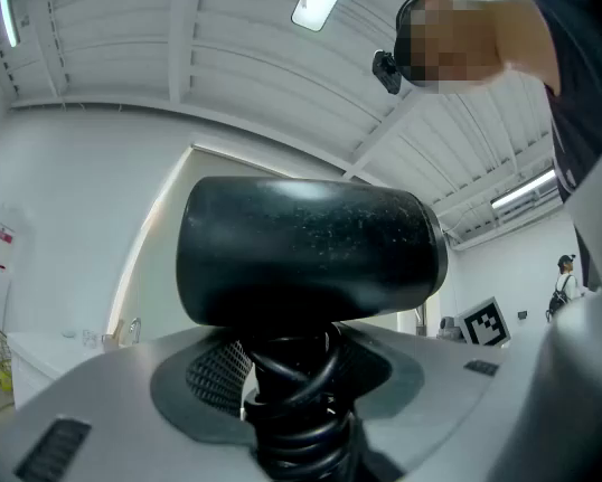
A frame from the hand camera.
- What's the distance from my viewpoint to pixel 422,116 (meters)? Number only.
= 1.35
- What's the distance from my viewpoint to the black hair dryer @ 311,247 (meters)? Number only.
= 0.07
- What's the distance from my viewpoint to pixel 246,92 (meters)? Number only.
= 1.24
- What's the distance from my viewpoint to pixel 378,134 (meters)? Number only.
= 1.53
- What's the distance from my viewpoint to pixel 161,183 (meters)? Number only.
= 1.10
